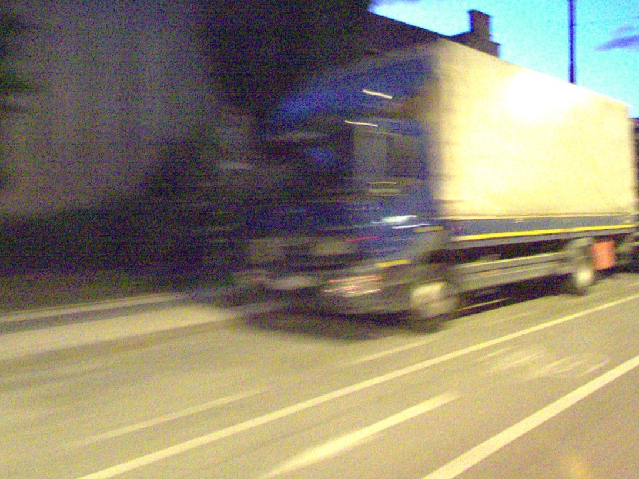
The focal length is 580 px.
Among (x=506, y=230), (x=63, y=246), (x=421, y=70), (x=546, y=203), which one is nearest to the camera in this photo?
(x=421, y=70)

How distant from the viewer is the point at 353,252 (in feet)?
22.3

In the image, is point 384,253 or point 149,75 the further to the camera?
point 149,75

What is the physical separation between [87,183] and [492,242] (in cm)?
980

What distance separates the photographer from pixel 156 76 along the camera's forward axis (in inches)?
595

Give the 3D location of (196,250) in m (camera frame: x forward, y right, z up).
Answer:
(12.91, -2.76, -0.25)

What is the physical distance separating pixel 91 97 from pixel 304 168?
7.71 m

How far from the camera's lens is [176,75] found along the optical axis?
51.1 feet

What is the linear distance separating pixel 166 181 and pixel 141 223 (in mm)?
2692

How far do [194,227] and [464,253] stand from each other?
259 inches

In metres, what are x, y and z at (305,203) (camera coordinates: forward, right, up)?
(7.19, -0.18, 0.44)

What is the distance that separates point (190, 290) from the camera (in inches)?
400

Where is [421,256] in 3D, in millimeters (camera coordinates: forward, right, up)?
(8224, 1359, -214)

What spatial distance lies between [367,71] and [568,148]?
14.6 feet

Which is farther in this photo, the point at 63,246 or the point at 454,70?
the point at 63,246

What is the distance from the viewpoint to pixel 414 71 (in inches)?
291

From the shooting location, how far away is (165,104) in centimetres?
1535

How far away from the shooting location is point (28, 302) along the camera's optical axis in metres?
8.76

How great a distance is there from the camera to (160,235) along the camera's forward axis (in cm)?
1227

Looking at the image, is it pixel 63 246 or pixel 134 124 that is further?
pixel 134 124

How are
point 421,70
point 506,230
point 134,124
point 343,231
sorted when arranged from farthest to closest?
1. point 134,124
2. point 506,230
3. point 421,70
4. point 343,231

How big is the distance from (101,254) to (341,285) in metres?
8.12

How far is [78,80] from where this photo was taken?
1349 centimetres
